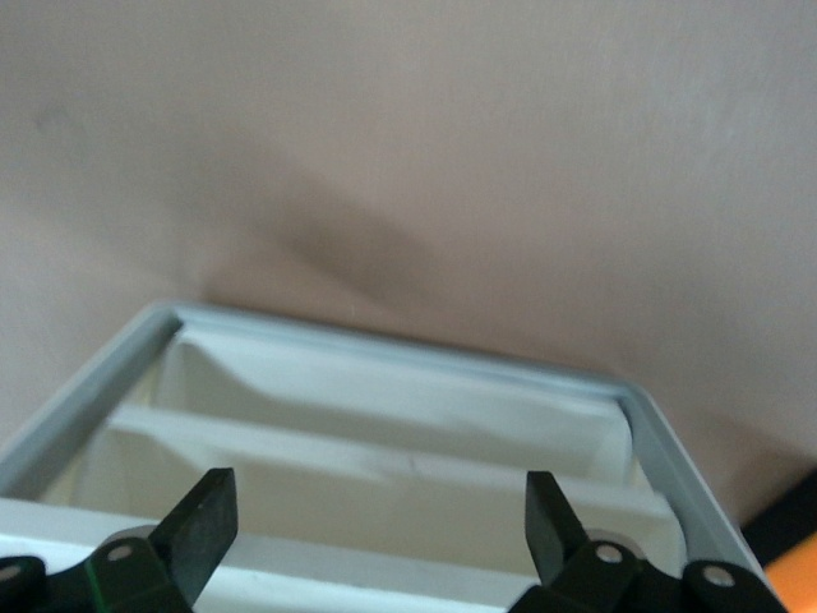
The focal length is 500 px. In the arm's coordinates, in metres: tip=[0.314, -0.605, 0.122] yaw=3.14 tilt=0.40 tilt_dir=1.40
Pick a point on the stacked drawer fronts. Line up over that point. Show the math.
Stacked drawer fronts: pixel (382, 465)
Spot straight below the gripper: (409, 314)
Offset right in the picture ~ -0.006 m
Offset up in the picture ~ -0.024 m
Picture right, in the arm's axes = (cos(yaw), sin(yaw)) = (cos(3.14), sin(3.14)) = (-1.000, 0.002)
Picture up, in the arm's axes = (-sin(yaw), cos(yaw)) = (-0.002, -1.000)
Move = offset right * picture right + offset up * picture up = -0.006 * (-1.000, 0.002) + (-0.024) * (-0.002, -1.000) = (0.006, 0.024) m
Goal = tip + move = (0.314, -0.605) + (0.006, 0.024) = (0.320, -0.581) m
Distance to move = sqrt(0.006**2 + 0.024**2) = 0.025 m
Lined up already (within 0.02 m)? 0.025 >= 0.02, so no
